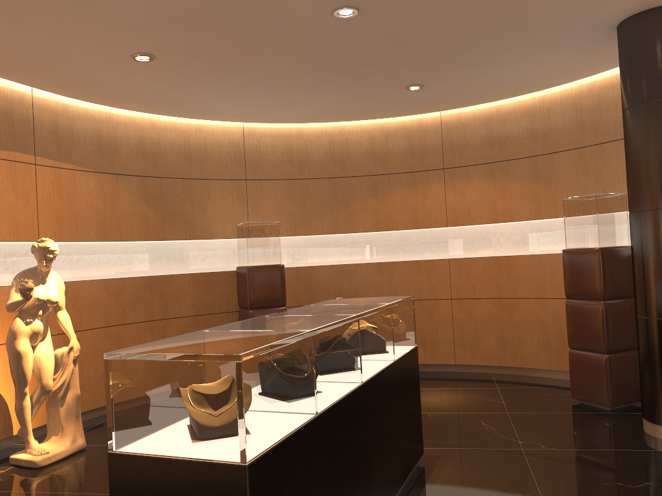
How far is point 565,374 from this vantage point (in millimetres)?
6564

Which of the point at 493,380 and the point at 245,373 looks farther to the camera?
the point at 493,380

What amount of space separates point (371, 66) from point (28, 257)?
369cm

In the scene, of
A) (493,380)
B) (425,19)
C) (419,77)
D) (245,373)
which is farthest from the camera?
(493,380)

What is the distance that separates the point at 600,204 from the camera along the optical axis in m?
5.29

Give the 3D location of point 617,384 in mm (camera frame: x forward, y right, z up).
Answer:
(5223, 2606, -1246)

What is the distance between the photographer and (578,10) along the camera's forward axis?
14.3ft

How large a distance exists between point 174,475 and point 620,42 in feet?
15.2

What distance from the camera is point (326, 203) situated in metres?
7.56

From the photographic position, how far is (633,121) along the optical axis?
14.9ft

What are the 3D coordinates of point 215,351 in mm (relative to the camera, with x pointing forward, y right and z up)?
(2072, -417, -373)

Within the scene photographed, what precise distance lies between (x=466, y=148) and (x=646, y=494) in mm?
4625

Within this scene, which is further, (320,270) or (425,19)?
(320,270)

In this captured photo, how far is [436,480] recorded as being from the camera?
12.7 ft

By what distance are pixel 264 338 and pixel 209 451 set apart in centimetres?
51

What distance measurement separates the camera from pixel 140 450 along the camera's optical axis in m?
2.11

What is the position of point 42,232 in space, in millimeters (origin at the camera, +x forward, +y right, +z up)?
(5563, -2795, 147)

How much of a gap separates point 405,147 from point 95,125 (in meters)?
3.74

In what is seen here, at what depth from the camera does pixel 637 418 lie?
4.97 m

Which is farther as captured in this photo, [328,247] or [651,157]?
[328,247]

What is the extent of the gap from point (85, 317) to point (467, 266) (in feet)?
14.7

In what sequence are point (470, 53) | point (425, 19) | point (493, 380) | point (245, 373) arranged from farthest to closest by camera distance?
point (493, 380) > point (470, 53) > point (425, 19) > point (245, 373)

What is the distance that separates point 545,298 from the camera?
666 cm
